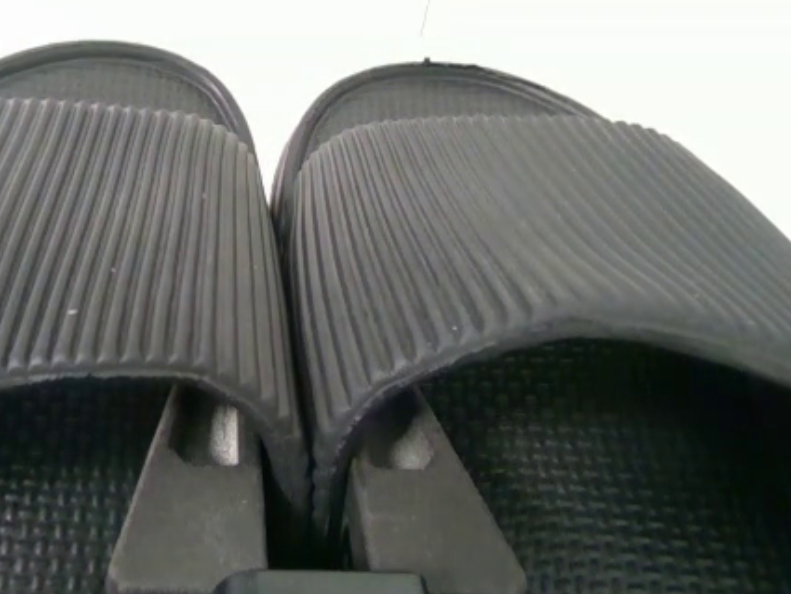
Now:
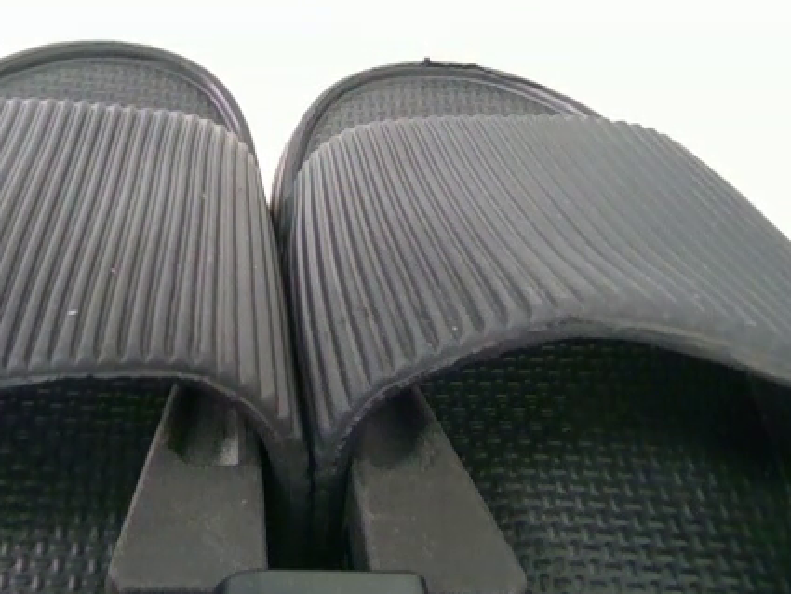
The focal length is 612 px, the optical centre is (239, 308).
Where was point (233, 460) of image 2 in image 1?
moved
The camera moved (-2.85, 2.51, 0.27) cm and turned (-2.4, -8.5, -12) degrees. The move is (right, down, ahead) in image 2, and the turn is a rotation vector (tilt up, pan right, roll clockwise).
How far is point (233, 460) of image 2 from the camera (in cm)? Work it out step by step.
Match in image 1: it moved, so can't triangulate
Estimated depth ≈ 6.3 cm
